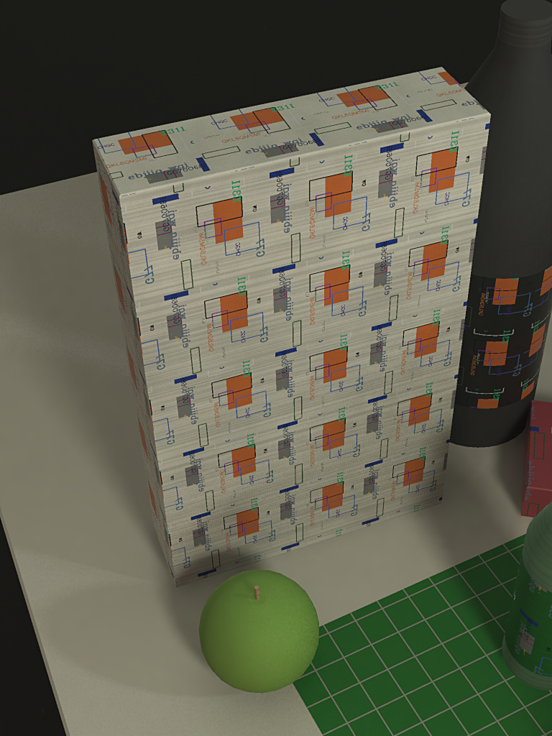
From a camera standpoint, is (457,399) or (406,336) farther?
(457,399)

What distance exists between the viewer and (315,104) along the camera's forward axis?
0.55 m

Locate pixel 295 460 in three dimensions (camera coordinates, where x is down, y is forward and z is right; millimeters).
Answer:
(56, 655, 12)

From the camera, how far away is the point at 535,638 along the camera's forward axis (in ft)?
1.99

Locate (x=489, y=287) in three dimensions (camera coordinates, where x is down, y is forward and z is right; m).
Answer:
(-0.051, 0.679, 0.134)

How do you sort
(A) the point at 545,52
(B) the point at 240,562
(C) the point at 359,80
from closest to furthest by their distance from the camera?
(A) the point at 545,52, (B) the point at 240,562, (C) the point at 359,80

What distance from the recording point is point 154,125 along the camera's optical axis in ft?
7.53

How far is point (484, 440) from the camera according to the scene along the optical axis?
77.4 cm

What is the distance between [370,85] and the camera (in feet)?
1.83

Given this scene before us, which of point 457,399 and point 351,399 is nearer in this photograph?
point 351,399

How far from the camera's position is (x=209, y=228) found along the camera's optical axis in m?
0.52

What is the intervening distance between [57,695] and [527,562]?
0.940 feet

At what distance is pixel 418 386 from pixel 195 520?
0.521 ft

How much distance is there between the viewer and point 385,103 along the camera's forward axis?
0.55 m

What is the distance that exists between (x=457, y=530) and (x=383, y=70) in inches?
74.67

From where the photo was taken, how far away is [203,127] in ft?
1.74

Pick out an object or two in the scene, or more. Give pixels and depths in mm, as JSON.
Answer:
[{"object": "box", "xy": [295, 310], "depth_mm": 575}]

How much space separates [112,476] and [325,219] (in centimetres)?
30.6
